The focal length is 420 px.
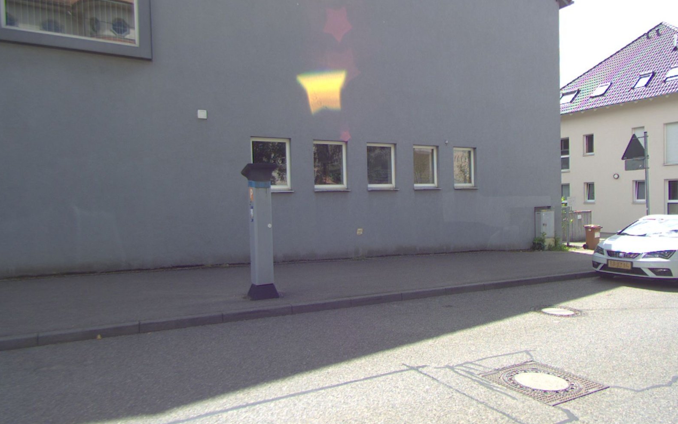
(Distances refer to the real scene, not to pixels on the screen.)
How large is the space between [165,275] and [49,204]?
8.59 feet

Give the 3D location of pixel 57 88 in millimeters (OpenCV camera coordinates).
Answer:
(-5244, -2213, 7994)

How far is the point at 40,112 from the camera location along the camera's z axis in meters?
7.88

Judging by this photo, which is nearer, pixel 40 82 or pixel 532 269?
pixel 40 82

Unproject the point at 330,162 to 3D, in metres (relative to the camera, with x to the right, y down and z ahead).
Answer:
(-0.45, -2.47, 21.93)

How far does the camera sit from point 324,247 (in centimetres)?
1082

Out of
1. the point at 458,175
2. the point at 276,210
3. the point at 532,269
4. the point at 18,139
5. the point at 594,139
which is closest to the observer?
the point at 18,139

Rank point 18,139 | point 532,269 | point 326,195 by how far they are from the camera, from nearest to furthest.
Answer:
point 18,139
point 532,269
point 326,195

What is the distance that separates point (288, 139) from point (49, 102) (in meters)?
4.76

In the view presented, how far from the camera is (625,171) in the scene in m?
24.2

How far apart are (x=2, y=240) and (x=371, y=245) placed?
7.86 metres

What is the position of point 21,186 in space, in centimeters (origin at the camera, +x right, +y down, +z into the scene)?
(-572, -44, 777)

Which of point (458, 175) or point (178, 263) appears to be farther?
point (458, 175)

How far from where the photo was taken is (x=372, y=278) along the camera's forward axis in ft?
25.5

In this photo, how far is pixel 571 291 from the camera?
7.39m

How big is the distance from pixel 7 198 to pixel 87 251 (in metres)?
1.55

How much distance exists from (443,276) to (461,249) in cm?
471

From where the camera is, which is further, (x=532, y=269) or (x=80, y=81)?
(x=532, y=269)

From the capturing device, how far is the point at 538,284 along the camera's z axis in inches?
318

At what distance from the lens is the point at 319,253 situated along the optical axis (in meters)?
10.6

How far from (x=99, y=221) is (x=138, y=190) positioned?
0.91 metres

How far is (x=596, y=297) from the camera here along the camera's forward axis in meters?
6.91

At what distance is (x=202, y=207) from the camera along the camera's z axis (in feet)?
30.6
